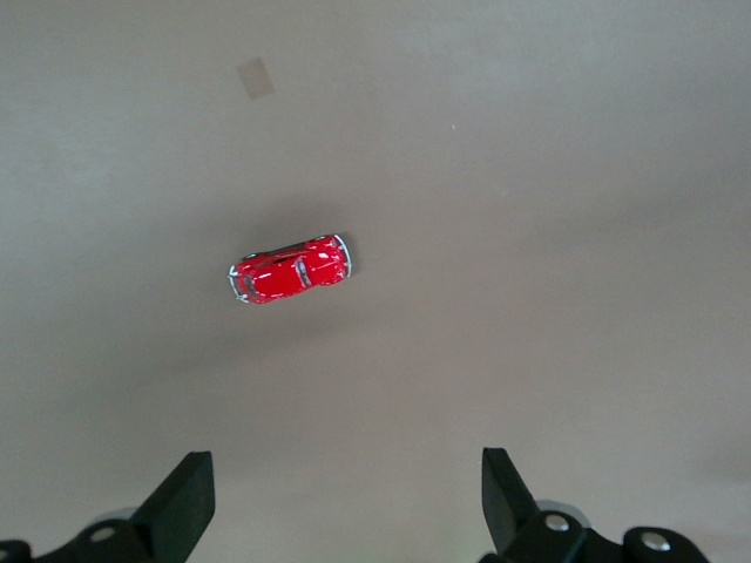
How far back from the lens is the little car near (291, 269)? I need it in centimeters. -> 41.8 centimeters
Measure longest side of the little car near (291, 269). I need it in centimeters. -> 12.0 centimeters
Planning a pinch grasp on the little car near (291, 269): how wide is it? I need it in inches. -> 1.8 inches
